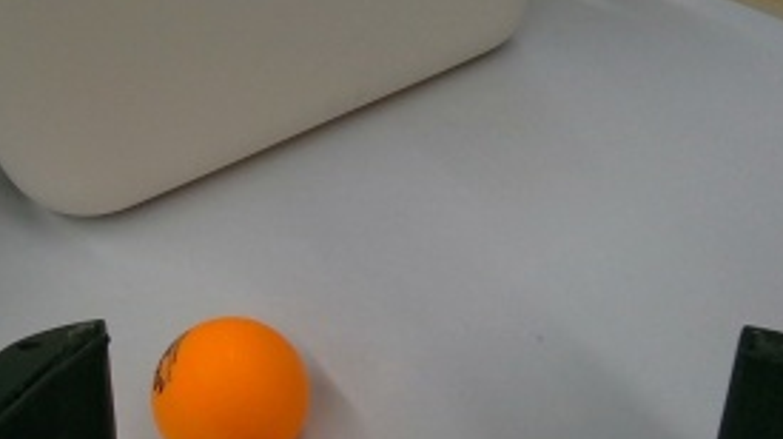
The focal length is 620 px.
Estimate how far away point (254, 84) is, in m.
0.23
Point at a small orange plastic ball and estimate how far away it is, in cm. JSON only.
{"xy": [229, 391], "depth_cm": 14.7}
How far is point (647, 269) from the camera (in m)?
0.21
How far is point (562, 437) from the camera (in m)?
0.17
